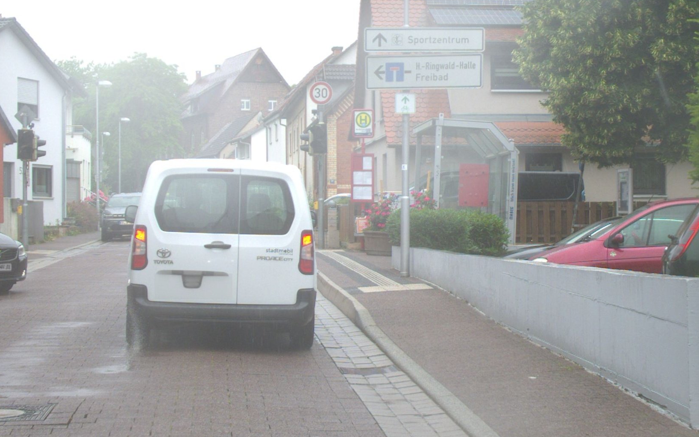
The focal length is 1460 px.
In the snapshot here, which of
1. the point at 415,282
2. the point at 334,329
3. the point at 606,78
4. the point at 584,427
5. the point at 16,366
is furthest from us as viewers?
the point at 606,78

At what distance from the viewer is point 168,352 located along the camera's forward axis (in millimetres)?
13166

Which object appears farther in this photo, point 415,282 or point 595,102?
point 595,102

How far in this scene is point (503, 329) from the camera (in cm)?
1441

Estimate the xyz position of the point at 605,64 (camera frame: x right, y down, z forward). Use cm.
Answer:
(431, -257, 2470)

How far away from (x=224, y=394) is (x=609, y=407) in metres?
2.78

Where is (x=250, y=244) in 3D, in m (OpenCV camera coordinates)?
(-0.89, 0.23, 13.07)

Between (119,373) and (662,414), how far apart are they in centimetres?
529

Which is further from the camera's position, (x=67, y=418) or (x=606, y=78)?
(x=606, y=78)

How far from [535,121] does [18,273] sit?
19010 millimetres

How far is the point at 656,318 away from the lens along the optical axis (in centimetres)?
969

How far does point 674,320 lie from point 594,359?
7.23 feet

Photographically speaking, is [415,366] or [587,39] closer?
[415,366]

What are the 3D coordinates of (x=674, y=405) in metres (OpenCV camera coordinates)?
(2.06, 1.18, 9.31)

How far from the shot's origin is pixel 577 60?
25335 millimetres

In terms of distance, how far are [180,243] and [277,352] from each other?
144 centimetres

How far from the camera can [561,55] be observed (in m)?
26.1

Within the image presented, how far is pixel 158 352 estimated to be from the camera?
1311 cm

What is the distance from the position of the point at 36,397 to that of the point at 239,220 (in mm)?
3277

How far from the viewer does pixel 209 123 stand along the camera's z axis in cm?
1307

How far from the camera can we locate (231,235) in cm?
1305

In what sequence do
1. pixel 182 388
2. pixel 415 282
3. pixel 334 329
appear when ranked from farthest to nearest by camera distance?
pixel 415 282, pixel 334 329, pixel 182 388

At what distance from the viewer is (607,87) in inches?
958
